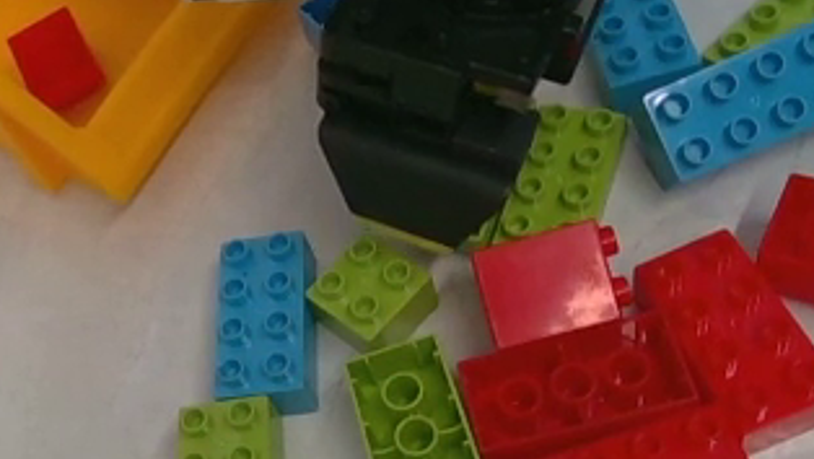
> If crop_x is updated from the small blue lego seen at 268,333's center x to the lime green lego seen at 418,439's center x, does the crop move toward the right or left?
right
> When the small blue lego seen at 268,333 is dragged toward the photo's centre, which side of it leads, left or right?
right
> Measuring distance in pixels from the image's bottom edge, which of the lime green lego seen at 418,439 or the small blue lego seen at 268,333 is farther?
the small blue lego
